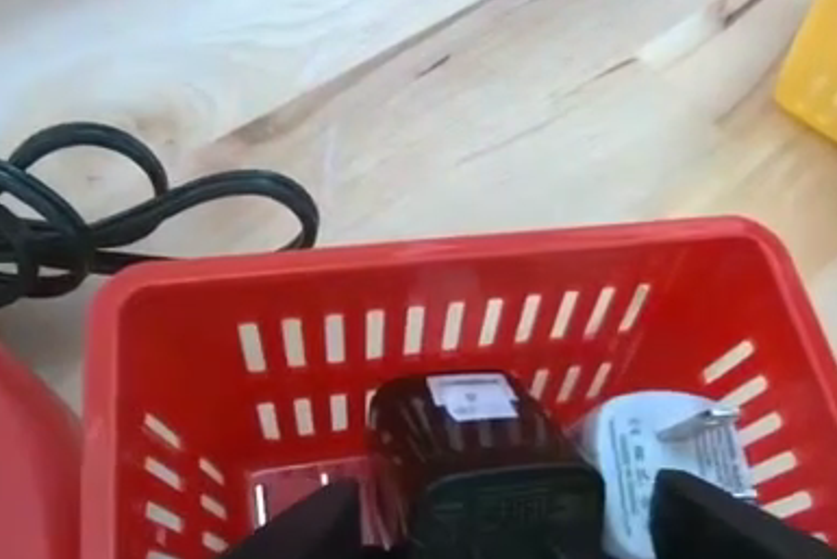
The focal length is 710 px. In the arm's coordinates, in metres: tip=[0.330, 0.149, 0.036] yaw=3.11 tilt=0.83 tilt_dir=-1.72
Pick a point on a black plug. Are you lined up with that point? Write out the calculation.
Black plug: pixel (479, 512)
Spot straight below the gripper: (515, 499)
Offset right in the image ≈ -0.006 m
Offset up in the image ≈ -0.003 m
Image right, in the arm's axes = (cos(yaw), sin(yaw)) = (cos(3.11), sin(3.11)) = (-1.000, 0.032)
Image up, in the arm's axes = (-sin(yaw), cos(yaw)) = (-0.032, -1.000)
Move = offset right × image right + offset up × image up = -0.006 × (-1.000, 0.032) + (-0.003) × (-0.032, -1.000) = (0.006, 0.003) m
Target = tip + move = (0.330, 0.149) + (0.006, 0.003) = (0.336, 0.152) m
Length of the move = √(0.006² + 0.003²) = 0.007 m
Lined up (within 0.02 m)? 0.007 < 0.02, so yes
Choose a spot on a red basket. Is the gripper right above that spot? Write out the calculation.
Red basket: pixel (185, 351)
Spot straight below the gripper: (515, 499)
Offset right in the image ≈ -0.053 m
Offset up in the image ≈ 0.021 m
Image right, in the arm's axes = (cos(yaw), sin(yaw)) = (cos(3.11), sin(3.11)) = (-1.000, 0.032)
Image up, in the arm's axes = (-sin(yaw), cos(yaw)) = (-0.032, -1.000)
Move = offset right × image right + offset up × image up = -0.053 × (-1.000, 0.032) + 0.021 × (-0.032, -1.000) = (0.052, -0.023) m
Target = tip + move = (0.330, 0.149) + (0.052, -0.023) = (0.382, 0.126) m
Length of the move = √(0.052² + (-0.023)²) = 0.057 m
Lined up (within 0.02 m)? 0.057 ≥ 0.02, so no
